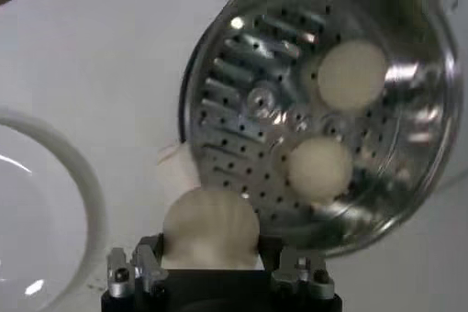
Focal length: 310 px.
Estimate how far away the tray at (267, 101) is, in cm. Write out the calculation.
Actual span ≈ 30.4 cm
Edges: (179, 129), (458, 129)
Span in the image = 458 - 179 = 279 px
Distance = focal length * actual span / span in the image = 310 * 30.4 / 279 = 33.8 cm
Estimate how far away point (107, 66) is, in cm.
46.1
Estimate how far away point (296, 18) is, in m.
0.35
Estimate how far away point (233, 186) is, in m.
0.38
